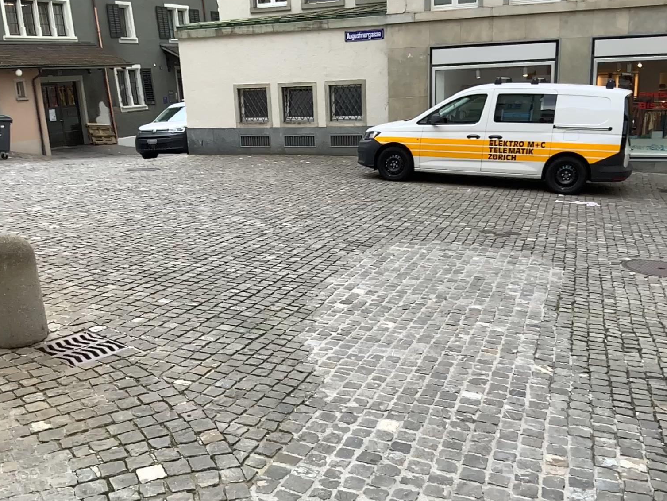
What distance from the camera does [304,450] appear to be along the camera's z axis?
10.3 ft

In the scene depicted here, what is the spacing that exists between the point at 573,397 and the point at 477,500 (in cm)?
134

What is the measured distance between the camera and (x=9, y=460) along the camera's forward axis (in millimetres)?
2961

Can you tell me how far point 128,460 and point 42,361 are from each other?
55.0 inches

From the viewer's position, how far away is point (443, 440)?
3315mm

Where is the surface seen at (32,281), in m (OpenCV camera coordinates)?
(-1.90, 0.19, 4.40)

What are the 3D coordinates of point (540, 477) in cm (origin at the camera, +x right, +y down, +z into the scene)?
(88, 97, 302)

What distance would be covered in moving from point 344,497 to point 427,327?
232cm

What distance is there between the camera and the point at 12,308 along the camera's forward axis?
434cm

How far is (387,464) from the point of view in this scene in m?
3.07

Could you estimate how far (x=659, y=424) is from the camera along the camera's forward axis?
3639 millimetres

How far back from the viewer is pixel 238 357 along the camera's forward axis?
13.9 ft

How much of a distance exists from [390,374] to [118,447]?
1636 millimetres

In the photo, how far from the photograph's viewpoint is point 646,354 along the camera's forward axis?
4.70 m

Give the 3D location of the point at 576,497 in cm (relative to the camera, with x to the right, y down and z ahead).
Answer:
(99, 100, 288)

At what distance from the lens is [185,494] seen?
2.75m
